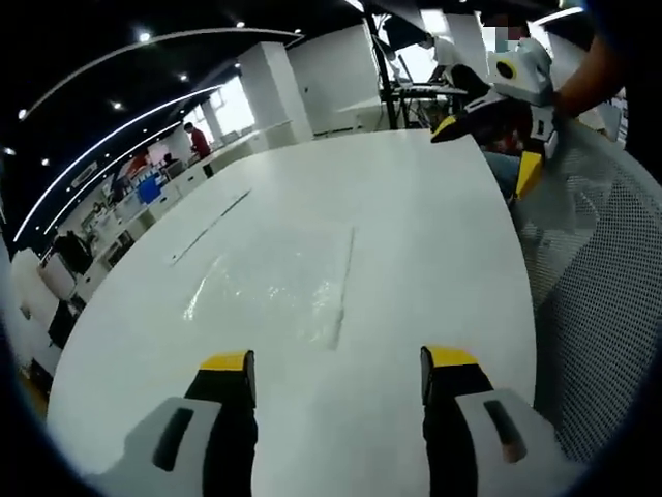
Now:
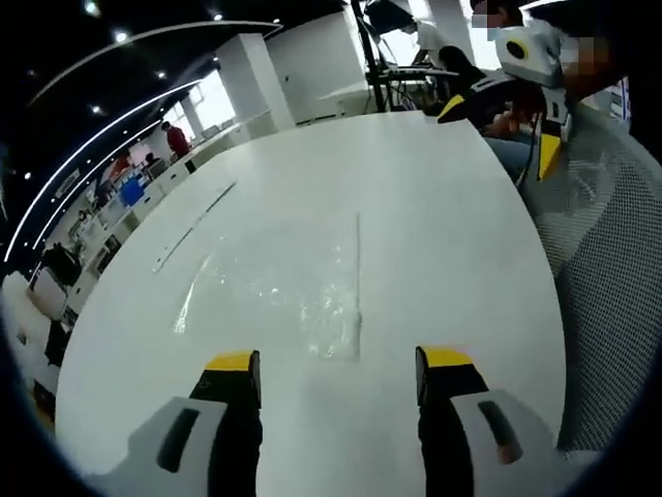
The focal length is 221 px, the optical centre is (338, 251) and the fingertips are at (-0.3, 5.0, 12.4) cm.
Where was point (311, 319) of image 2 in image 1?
[307, 315]
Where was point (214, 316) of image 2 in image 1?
[221, 309]
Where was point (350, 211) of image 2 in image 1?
[351, 222]
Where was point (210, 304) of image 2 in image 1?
[218, 299]
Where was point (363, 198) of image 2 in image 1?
[365, 210]
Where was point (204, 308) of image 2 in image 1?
[212, 301]
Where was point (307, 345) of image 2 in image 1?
[303, 340]
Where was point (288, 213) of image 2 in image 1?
[295, 222]
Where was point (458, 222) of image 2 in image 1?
[445, 234]
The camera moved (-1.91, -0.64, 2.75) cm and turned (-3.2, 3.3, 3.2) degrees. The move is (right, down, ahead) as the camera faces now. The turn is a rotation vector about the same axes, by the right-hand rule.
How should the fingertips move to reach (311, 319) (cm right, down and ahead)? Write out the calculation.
Match in image 1: (307, 315)
Lens distortion: small
Without the rotation = (307, 315) rotated by (3.2, -3.3, -3.2) degrees = (298, 304)
Disparity in y = 304 - 319 = -15 px
Pixels from centre = 304 - 251 = 53 px
Depth = (focal length · move down - pixels from centre · move ahead) / disparity = (221 · (-0.64) - 53 · 2.75) / (-15) = (-141.44 - 145.75) / (-15) = -287.19 / (-15) = 19.1 cm
Right of the camera ≈ -2.4 cm
Down from the camera ≈ 6.1 cm
Offset = (right, down, depth) - fingertips = (-2.4, 6.1, 19.1) - (-0.3, 5.0, 12.4) = (-2.1, 1.1, 6.7) cm
Would closing now pinch that exact spot? no
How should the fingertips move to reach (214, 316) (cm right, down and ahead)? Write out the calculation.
Match in image 1: (221, 309)
Lens distortion: too large to triangulate
Depth by eye ≈ 21.1 cm
Right of the camera ≈ -13.8 cm
Down from the camera ≈ 7.2 cm
Offset = (right, down, depth) - fingertips = (-13.8, 7.2, 21.1) - (-0.3, 5.0, 12.4) = (-13.5, 2.2, 8.7) cm
Would closing now pinch that exact spot? no
